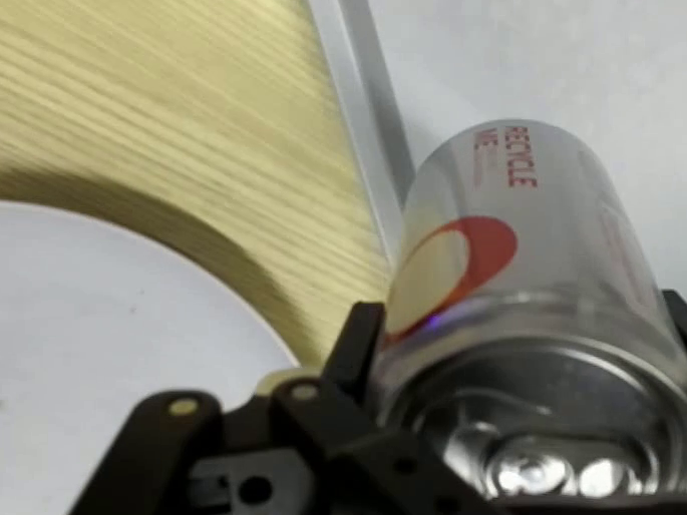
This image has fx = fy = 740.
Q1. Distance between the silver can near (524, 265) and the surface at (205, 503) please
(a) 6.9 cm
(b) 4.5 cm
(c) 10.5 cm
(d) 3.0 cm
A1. a

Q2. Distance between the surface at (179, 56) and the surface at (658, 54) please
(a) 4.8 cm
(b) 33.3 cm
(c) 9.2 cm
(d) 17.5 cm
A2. d

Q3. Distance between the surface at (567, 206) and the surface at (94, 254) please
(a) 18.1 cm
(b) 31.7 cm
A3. a

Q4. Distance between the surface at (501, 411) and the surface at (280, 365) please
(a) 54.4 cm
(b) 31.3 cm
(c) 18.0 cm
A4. c

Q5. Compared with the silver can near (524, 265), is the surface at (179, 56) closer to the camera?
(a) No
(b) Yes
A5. a

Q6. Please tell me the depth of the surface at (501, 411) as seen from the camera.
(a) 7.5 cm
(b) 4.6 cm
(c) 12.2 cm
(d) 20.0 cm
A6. c

